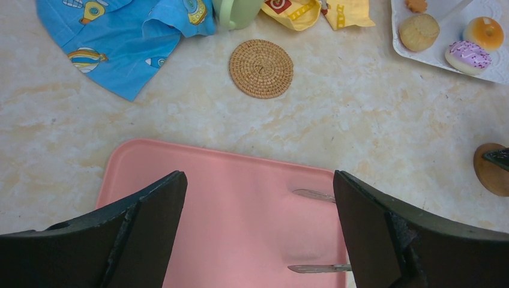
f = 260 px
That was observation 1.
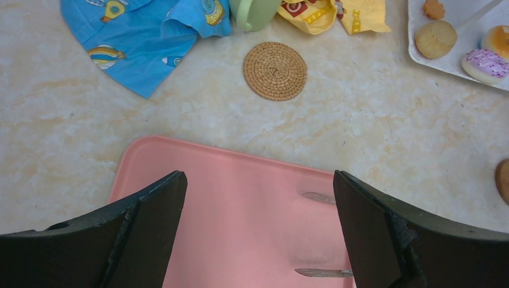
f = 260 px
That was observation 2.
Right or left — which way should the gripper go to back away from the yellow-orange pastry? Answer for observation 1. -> left
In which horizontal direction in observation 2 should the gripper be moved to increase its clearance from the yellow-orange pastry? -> left
